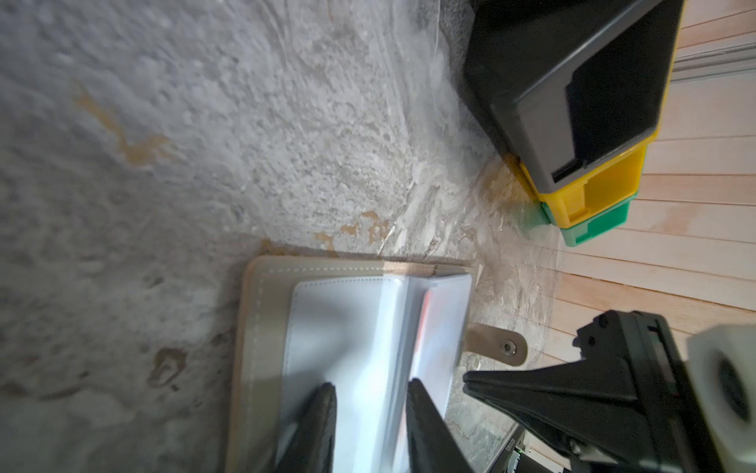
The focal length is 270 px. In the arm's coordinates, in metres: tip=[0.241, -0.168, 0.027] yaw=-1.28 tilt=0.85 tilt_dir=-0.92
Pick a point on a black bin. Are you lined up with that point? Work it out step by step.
Black bin: pixel (568, 64)
Going straight down, the gripper lands at: (344, 381)
Offset right in the picture ≈ 0.074 m
Offset up in the picture ≈ 0.110 m
Picture right, in the arm's axes = (cos(yaw), sin(yaw)) = (cos(-1.28), sin(-1.28)) = (0.287, -0.958)
Picture up, in the arm's axes = (-sin(yaw), cos(yaw)) = (0.958, 0.287)
Move = offset right × picture right + offset up × picture up = 0.074 × (0.287, -0.958) + 0.110 × (0.958, 0.287) = (0.127, -0.039) m
Target = tip + move = (0.241, -0.168) + (0.127, -0.039) = (0.368, -0.207) m
Length of the move = √(0.127² + (-0.039)²) = 0.133 m
Lined up (within 0.02 m)? 0.133 ≥ 0.02, so no
